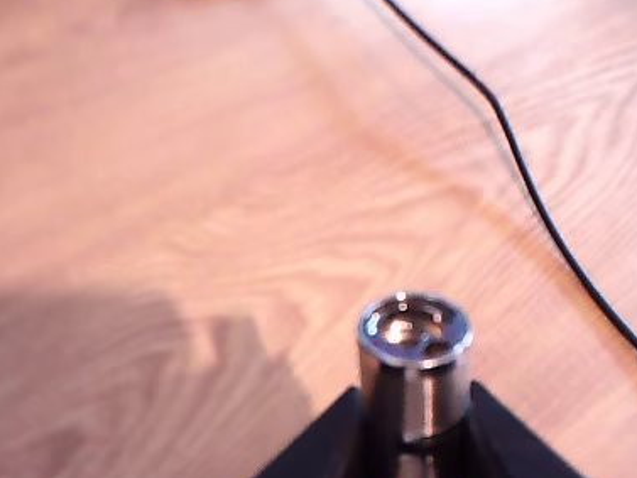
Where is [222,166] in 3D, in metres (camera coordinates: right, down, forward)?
(-0.041, -0.031, 0.333)

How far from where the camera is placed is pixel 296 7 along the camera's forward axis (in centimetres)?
37.9

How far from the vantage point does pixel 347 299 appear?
31.5cm

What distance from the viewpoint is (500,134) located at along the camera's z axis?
1.197ft

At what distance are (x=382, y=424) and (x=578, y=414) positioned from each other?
0.23 m

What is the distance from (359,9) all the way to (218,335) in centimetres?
18.5

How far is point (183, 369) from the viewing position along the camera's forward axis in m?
0.29

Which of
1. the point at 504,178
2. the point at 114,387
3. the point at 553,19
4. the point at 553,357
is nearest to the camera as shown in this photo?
the point at 114,387

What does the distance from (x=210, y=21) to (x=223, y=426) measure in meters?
0.19

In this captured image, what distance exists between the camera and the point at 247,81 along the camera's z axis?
0.35 metres

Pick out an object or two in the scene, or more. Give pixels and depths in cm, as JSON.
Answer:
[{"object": "metallic laser pointer", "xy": [413, 335], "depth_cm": 10.9}]

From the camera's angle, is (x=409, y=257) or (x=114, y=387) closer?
(x=114, y=387)

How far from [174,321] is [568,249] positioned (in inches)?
6.90

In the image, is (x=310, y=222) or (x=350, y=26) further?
(x=350, y=26)

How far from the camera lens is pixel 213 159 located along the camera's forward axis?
333 mm

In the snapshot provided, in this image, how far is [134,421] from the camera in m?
0.28

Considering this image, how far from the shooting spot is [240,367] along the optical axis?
296 mm

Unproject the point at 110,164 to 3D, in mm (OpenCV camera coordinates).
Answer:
(-85, -31, 325)
